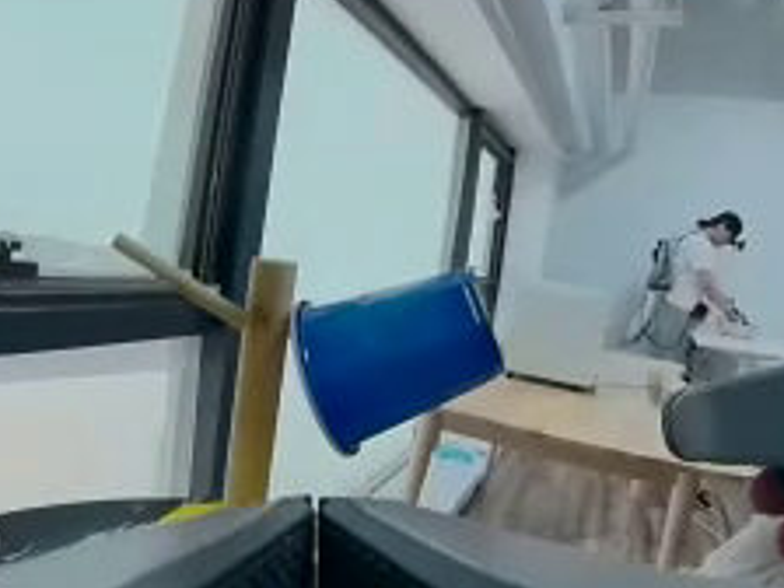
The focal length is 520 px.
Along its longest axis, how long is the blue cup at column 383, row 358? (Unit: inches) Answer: 3.0 inches or so.
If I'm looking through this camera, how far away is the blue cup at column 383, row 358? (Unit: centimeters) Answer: Maybe 20.3 centimeters.
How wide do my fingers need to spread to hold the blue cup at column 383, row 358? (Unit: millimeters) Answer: That'd be about 53 millimeters.
